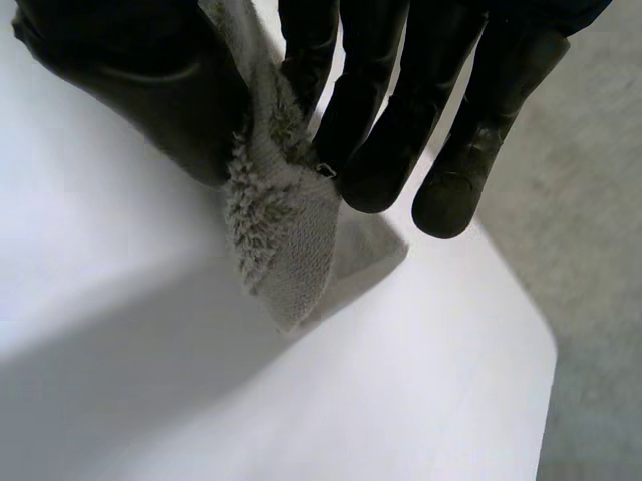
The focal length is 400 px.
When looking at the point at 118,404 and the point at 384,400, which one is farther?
the point at 384,400

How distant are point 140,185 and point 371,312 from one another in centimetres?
22.0

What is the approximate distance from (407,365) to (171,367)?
0.715 feet

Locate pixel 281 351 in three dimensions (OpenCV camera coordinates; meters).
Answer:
(-0.025, 0.081, 0.279)

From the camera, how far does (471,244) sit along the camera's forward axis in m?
0.600

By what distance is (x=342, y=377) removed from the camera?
30.3 centimetres

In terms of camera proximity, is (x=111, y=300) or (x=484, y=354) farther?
(x=484, y=354)

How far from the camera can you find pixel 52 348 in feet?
0.633

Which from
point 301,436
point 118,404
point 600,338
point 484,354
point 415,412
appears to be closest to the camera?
point 118,404

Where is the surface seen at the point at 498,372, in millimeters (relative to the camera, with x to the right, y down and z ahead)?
(213, 160, 463)

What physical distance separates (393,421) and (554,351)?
43.4cm

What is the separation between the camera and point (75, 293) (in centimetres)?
21.0

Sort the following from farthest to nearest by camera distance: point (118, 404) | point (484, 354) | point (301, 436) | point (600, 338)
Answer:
1. point (600, 338)
2. point (484, 354)
3. point (301, 436)
4. point (118, 404)

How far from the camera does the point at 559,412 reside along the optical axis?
683mm

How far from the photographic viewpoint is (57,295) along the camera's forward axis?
20.4 centimetres

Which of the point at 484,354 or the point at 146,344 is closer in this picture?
the point at 146,344

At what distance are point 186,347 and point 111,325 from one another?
0.044 meters

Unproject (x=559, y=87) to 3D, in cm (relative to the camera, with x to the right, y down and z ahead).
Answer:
(33.5, -20.8, 54.3)

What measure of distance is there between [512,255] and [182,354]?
0.578m

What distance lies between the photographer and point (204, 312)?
25.5 centimetres

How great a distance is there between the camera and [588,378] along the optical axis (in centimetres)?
64.1

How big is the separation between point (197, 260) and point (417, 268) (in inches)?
10.74

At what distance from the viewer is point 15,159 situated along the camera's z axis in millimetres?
220
